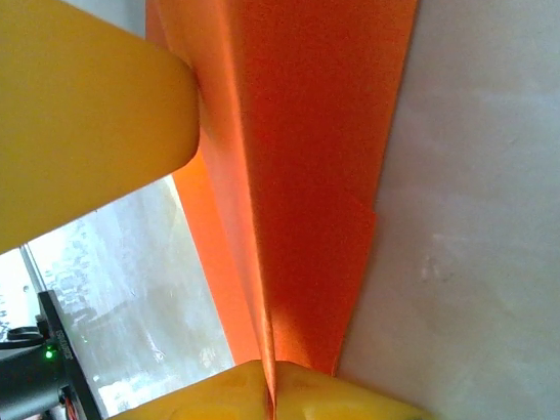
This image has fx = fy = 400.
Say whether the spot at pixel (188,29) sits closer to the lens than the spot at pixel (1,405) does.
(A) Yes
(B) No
A
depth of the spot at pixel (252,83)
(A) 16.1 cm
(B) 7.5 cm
B
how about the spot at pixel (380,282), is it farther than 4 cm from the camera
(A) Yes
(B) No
A
